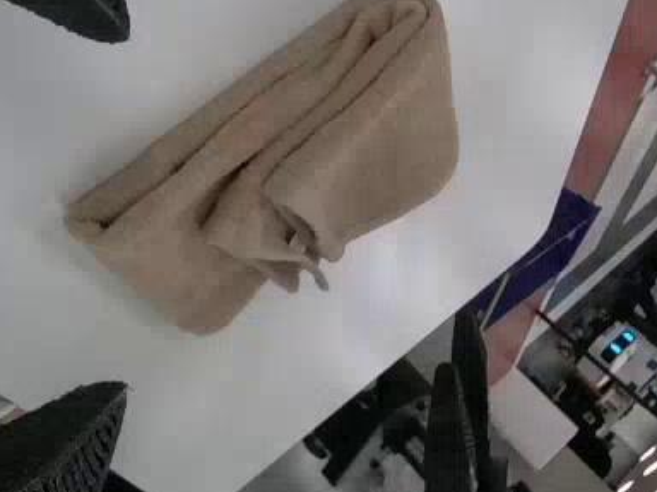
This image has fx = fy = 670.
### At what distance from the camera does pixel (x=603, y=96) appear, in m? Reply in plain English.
In camera coordinates, pixel (x=603, y=96) has a depth of 3.260 m.

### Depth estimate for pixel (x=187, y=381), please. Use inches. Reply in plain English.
Pixel (x=187, y=381) is at a depth of 21.9 in.

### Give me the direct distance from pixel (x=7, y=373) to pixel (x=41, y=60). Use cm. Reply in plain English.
The real-world distance between pixel (x=7, y=373) and pixel (x=41, y=60) is approximately 20.5 cm.

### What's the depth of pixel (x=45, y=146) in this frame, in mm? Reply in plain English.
The distance between the lens and pixel (x=45, y=146) is 310 mm.

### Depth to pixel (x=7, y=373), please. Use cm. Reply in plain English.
Pixel (x=7, y=373) is at a depth of 40.5 cm.

